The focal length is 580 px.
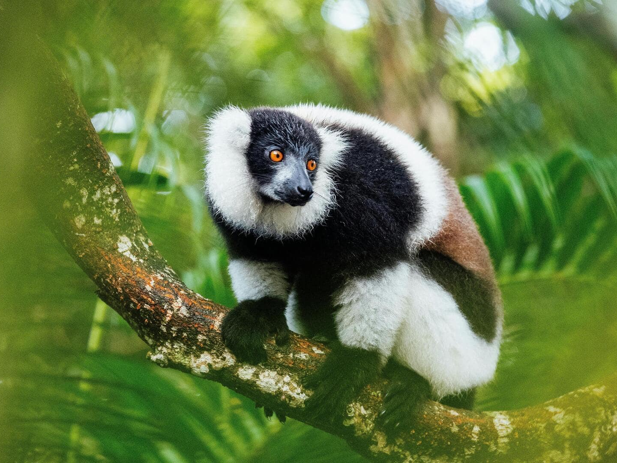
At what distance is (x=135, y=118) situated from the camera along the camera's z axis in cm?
342

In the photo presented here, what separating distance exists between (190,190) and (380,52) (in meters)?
4.57

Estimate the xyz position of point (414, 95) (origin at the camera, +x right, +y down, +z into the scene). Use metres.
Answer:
(1.35, -1.72, 7.29)

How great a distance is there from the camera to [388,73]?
748cm

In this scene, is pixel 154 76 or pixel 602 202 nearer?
pixel 154 76

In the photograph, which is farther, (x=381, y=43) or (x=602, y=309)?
(x=381, y=43)

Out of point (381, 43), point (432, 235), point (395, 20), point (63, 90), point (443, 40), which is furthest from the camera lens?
point (381, 43)

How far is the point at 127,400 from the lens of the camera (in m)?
3.23

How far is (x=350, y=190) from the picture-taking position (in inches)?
127

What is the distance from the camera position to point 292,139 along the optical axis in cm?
330

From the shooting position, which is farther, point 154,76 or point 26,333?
point 154,76

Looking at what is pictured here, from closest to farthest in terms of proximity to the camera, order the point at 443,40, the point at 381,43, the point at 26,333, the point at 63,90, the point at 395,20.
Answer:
the point at 26,333
the point at 443,40
the point at 63,90
the point at 395,20
the point at 381,43

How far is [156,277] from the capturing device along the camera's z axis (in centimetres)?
282

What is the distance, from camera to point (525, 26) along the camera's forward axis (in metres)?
1.14

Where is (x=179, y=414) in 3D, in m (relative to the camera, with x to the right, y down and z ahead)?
(-0.74, 1.05, 3.33)

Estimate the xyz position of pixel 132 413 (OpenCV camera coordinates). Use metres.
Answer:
(-0.98, 1.01, 3.25)

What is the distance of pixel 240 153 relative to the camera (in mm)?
3492

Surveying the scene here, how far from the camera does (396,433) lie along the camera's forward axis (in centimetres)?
283

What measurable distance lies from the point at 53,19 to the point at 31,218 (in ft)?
1.44

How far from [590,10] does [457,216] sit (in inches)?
103

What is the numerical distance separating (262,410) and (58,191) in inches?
80.5

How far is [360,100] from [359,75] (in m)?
2.08

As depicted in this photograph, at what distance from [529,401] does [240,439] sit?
183 centimetres
